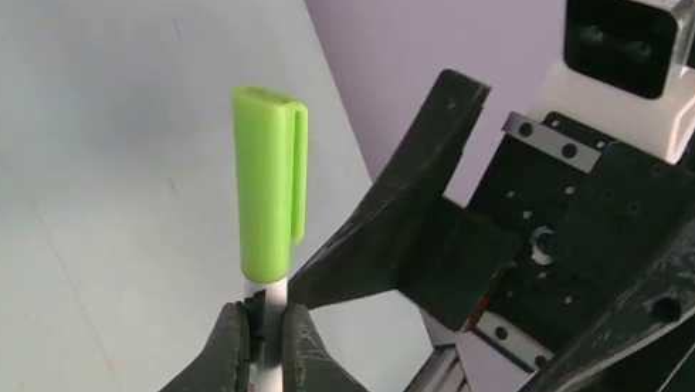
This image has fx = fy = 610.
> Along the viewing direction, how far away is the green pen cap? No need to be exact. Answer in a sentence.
It's 5 inches away.
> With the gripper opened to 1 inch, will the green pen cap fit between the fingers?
yes
